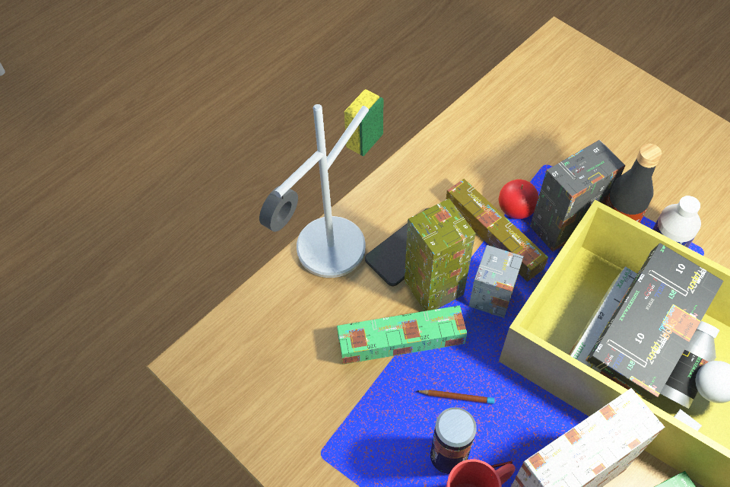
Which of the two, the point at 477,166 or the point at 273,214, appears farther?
the point at 477,166

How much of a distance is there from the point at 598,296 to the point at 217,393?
610 mm

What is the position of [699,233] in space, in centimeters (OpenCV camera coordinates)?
(55.3, -1.6, 135.7)

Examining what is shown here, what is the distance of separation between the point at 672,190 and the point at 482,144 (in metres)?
0.33

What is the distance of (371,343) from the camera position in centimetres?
122.1

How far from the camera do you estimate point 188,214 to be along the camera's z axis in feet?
7.11

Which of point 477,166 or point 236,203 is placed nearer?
point 477,166

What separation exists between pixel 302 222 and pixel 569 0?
1142mm

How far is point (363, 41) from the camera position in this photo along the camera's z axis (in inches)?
97.62

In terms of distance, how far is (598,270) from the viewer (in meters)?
1.32

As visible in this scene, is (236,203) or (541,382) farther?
(236,203)

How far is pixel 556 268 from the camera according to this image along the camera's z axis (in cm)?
119.0

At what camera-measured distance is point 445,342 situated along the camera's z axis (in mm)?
1241

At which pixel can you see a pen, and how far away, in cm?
(458,396), 120.9 cm

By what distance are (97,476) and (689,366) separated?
1.28 meters

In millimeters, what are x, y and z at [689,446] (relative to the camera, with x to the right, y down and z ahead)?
(429, 268, 1085)

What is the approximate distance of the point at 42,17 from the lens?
2.55m

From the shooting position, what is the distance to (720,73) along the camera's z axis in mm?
2393

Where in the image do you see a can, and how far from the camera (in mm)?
(452,438), 1049 mm
